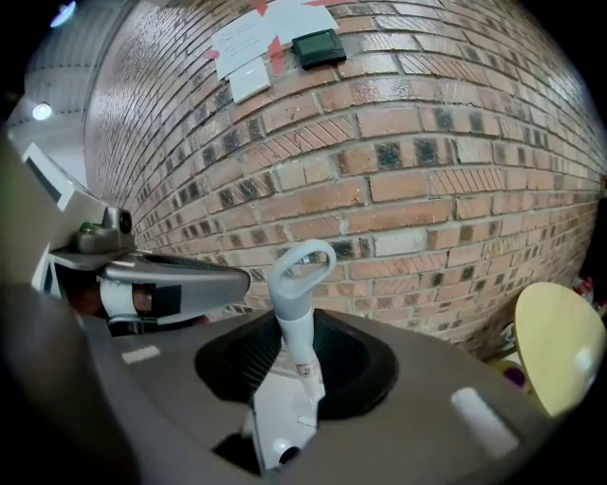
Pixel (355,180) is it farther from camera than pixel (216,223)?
no

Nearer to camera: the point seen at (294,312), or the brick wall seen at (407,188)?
point seen at (294,312)

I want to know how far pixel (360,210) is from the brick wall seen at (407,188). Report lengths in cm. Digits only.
10.2

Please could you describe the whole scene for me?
A wide-angle view looks past grey and black equipment towards a wall of reddish bricks with some dark and pale patches. A pale looped part stands upright near the middle, and white papers with red pieces of tape or similar are fixed to the wall above. A pale yellow rounded object is on the right, and a bright light shows at the upper left.

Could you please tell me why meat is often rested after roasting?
Resting lets the juices settle, so less liquid runs out when the meat is carved.

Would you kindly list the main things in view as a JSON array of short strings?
["brick wall", "white papers on the wall", "small dark device with a greenish screen", "pale looped part", "grey and black equipment", "pale yellow rounded object", "ceiling light"]

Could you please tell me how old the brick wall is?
I'm afraid the photo can't show how old the wall is.

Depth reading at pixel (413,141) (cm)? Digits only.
19.1

